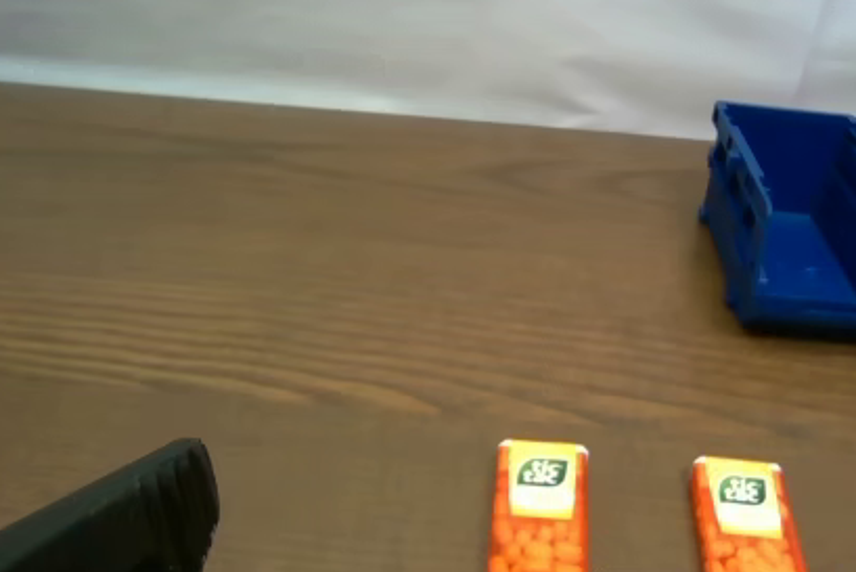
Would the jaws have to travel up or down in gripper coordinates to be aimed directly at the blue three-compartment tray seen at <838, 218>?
down
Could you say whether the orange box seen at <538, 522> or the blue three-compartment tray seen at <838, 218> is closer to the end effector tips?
the orange box
